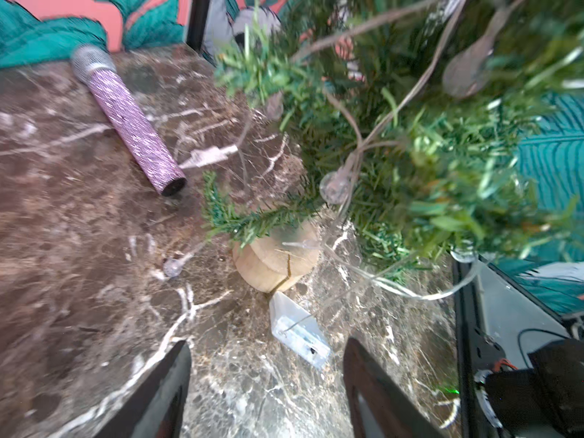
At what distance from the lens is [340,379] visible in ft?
0.914

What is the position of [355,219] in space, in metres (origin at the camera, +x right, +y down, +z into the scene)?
(0.038, 0.000, 0.158)

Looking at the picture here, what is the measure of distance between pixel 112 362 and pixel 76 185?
7.09 inches

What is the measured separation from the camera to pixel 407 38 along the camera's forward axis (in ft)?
0.393

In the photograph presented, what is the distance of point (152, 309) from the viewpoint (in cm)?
22.2

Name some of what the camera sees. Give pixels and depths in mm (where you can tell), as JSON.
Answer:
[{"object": "battery box", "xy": [298, 333], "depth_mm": 229}, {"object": "string light", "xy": [336, 186]}]

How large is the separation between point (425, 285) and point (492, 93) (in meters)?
0.390

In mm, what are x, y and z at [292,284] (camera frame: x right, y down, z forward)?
(-2, 70, 286)

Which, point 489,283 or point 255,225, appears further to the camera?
point 489,283

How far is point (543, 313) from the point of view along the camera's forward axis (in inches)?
22.53

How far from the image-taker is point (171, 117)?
0.369m

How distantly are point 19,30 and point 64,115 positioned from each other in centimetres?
14.7

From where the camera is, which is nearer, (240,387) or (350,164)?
(350,164)

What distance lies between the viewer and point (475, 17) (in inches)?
4.17

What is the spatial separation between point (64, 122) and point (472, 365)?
622 millimetres

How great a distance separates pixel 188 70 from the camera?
46.4 centimetres

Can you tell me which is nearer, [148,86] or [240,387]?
[240,387]

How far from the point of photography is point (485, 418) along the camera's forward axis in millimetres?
336
